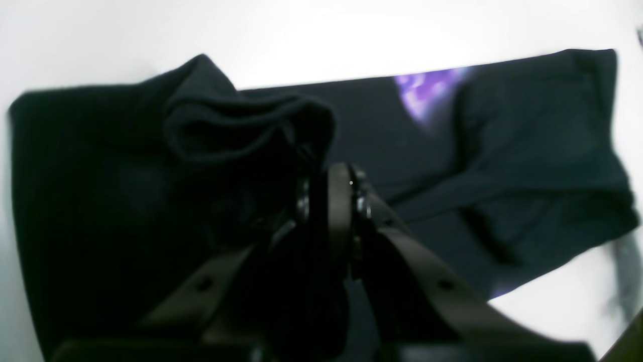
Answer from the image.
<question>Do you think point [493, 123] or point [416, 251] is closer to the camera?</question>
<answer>point [416, 251]</answer>
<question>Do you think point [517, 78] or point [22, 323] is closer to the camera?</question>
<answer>point [22, 323]</answer>
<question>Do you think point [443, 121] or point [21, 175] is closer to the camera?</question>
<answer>point [21, 175]</answer>
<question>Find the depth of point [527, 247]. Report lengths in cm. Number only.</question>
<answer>21.2</answer>
